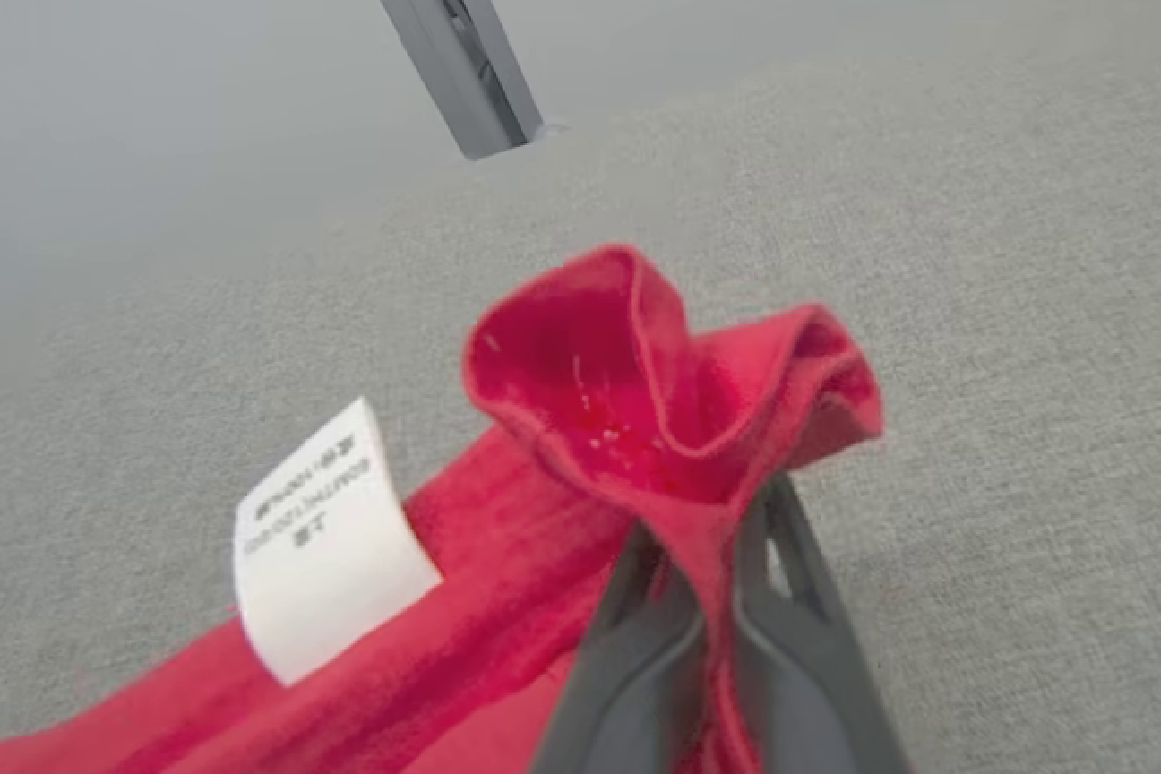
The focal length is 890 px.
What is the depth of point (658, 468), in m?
0.089
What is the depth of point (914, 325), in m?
0.219
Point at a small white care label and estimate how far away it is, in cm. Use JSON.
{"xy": [335, 568], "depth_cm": 11.1}
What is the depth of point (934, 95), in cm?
30.5
